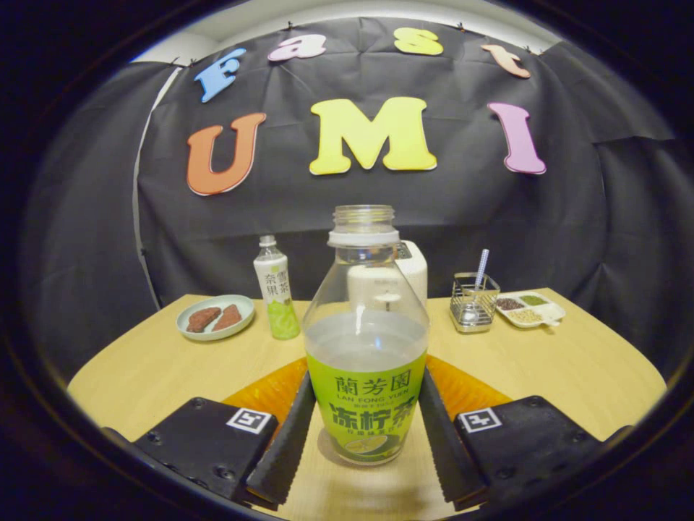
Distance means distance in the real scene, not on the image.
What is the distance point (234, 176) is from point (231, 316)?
46.2cm

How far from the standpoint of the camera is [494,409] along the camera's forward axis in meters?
0.055

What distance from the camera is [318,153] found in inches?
22.85

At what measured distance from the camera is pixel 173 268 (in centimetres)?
69.1

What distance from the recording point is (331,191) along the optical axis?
0.596 metres

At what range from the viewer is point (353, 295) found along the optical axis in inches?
3.72

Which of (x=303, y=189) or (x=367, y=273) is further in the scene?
(x=303, y=189)

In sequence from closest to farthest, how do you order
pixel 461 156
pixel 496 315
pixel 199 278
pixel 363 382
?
pixel 363 382 → pixel 496 315 → pixel 461 156 → pixel 199 278

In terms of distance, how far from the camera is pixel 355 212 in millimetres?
97

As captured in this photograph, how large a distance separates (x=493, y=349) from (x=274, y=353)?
39.3cm

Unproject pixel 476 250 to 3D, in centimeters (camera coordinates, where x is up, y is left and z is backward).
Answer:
(3.3, -36.1, -58.0)

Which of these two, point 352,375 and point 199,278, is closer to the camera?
point 352,375

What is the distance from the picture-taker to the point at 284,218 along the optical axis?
0.619m

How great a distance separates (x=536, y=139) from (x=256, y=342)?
3.322ft

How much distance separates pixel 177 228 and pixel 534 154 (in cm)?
121.7

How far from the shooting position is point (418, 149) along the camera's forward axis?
0.547 metres

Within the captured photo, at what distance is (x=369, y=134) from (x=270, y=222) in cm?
39.6

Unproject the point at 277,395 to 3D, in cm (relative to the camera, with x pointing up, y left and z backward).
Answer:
(-7.1, 3.4, -8.7)

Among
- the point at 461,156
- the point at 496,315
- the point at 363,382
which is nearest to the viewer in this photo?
the point at 363,382

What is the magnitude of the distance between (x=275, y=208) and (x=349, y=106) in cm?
41.2

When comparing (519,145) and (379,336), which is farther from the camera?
(519,145)

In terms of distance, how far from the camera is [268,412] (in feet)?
0.237

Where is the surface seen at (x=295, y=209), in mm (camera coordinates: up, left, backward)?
(159, 143, -612)
